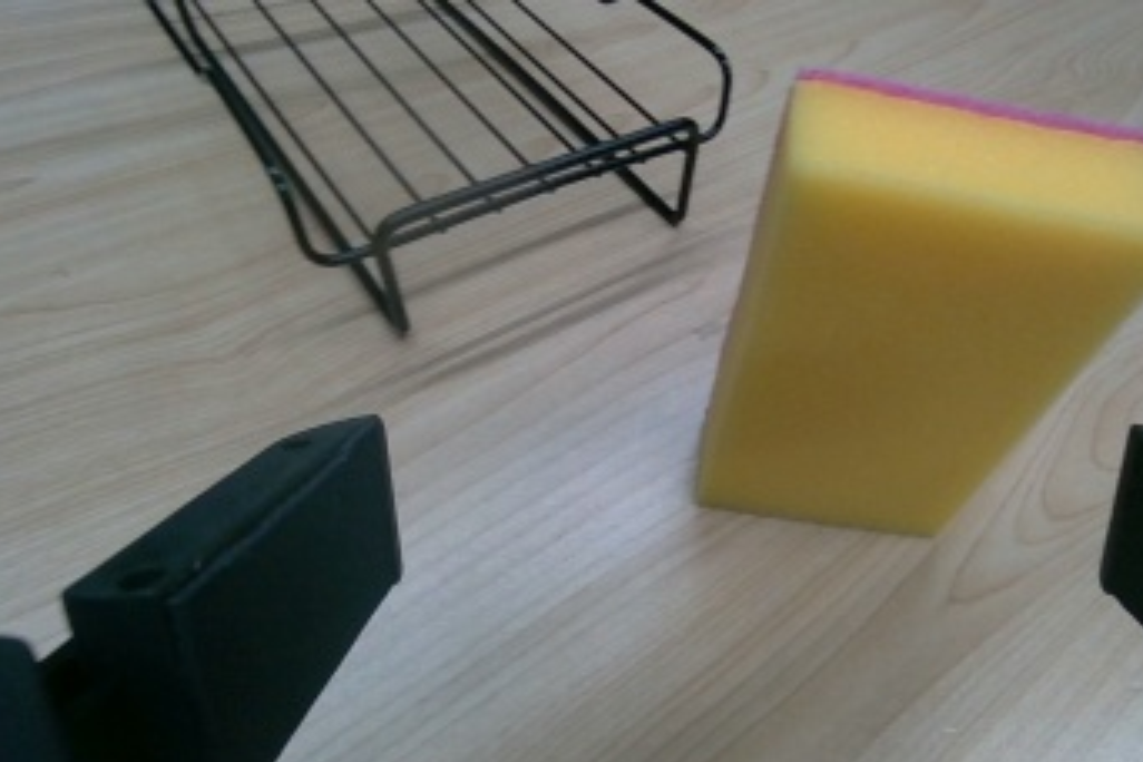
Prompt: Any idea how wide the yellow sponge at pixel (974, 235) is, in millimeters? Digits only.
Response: 68

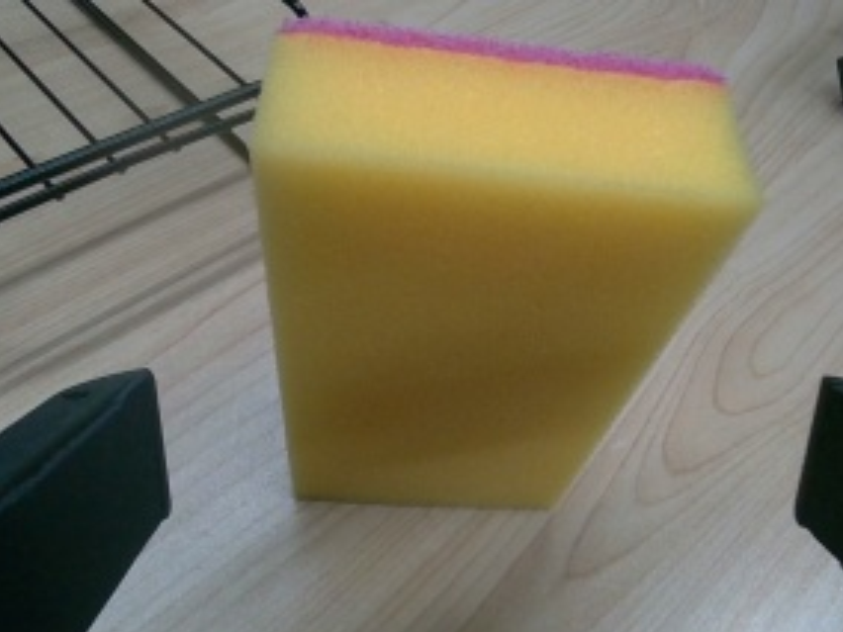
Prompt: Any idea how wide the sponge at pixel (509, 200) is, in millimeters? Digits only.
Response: 67

